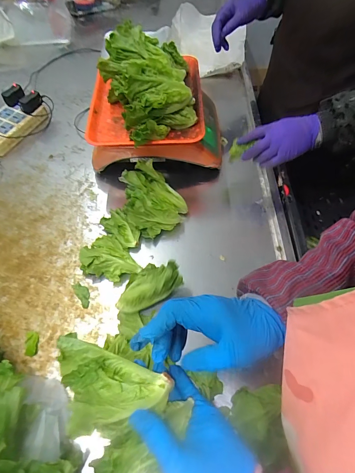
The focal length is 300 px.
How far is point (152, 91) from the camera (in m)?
0.530
